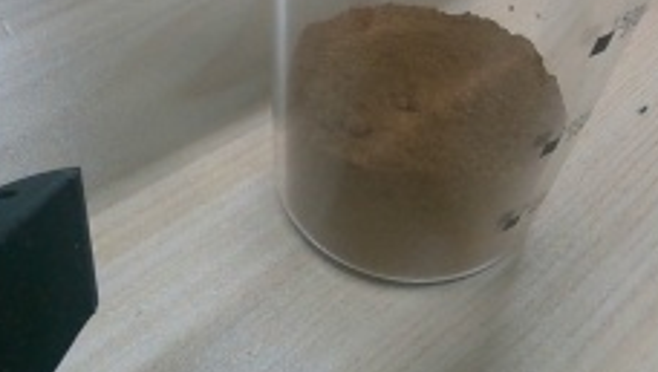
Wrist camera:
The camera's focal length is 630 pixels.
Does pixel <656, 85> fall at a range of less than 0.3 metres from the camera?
Yep.

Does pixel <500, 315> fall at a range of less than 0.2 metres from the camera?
Yep.

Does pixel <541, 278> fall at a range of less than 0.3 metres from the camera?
Yep.

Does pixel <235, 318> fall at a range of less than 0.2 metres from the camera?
Yep.

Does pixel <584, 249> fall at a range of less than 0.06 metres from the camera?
Nope.

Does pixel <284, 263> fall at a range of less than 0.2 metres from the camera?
Yep.

